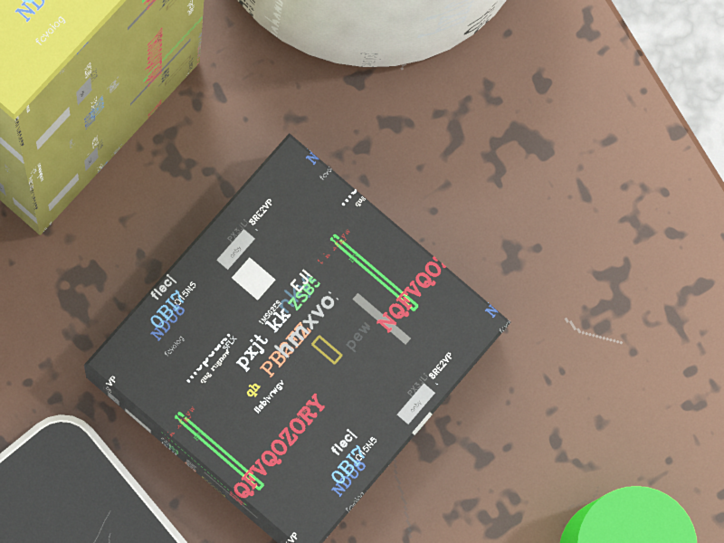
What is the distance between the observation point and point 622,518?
2.340 feet

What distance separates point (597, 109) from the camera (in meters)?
0.766

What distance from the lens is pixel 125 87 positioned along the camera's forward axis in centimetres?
69.3

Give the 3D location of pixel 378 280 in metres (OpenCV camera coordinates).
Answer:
(0.004, 0.002, 0.726)

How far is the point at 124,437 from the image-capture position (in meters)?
0.742

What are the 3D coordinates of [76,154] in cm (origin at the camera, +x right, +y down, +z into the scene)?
(-7.1, -2.9, 70.4)

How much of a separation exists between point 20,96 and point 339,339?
14.2 centimetres

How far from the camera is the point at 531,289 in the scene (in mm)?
756

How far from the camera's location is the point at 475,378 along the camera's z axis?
75.1cm

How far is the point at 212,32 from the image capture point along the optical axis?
0.762 metres

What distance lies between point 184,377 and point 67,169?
0.197 ft

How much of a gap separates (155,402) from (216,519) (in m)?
0.042

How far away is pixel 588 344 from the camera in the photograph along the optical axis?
755 mm

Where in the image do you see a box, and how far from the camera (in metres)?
(295, 347), 0.721 metres

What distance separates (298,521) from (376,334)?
0.052 meters
